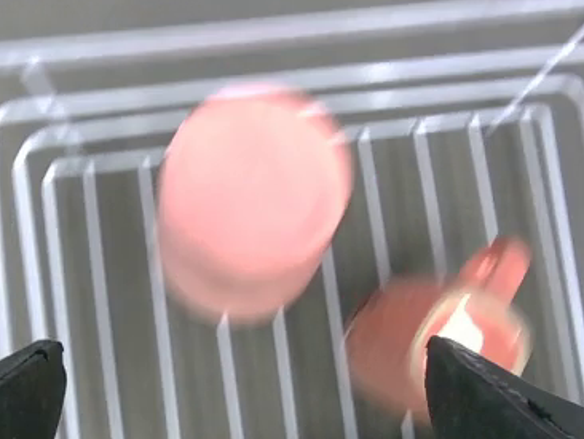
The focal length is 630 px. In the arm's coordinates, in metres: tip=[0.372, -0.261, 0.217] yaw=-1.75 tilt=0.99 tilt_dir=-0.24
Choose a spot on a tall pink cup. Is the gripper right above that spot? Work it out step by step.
Tall pink cup: at (256, 177)
Where the gripper would land: (215, 351)
Error right in the picture ≈ 0.008 m
Error up in the picture ≈ 0.055 m
Picture right, in the arm's axes = (cos(yaw), sin(yaw)) = (cos(-1.75), sin(-1.75)) = (-0.178, -0.984)
Picture up, in the arm's axes = (-sin(yaw), cos(yaw)) = (0.984, -0.178)
Move = error right × picture right + error up × picture up = 0.008 × (-0.178, -0.984) + 0.055 × (0.984, -0.178) = (0.053, -0.018) m
Target = tip + move = (0.372, -0.261) + (0.053, -0.018) = (0.425, -0.279) m
Length of the move = √(0.053² + (-0.018)²) = 0.056 m
Lined up (within 0.02 m)? 0.056 ≥ 0.02, so no
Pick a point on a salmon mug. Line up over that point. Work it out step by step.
Salmon mug: at (391, 329)
Where the gripper would land: (215, 351)
Error right in the picture ≈ 0.070 m
Error up in the picture ≈ 0.010 m
Picture right, in the arm's axes = (cos(yaw), sin(yaw)) = (cos(-1.75), sin(-1.75)) = (-0.178, -0.984)
Picture up, in the arm's axes = (-sin(yaw), cos(yaw)) = (0.984, -0.178)
Move = error right × picture right + error up × picture up = 0.070 × (-0.178, -0.984) + 0.010 × (0.984, -0.178) = (-0.003, -0.071) m
Target = tip + move = (0.372, -0.261) + (-0.003, -0.071) = (0.369, -0.332) m
Length of the move = √((-0.003)² + (-0.071)²) = 0.071 m
Lined up before the move (within 0.02 m)? 0.071 ≥ 0.02, so no
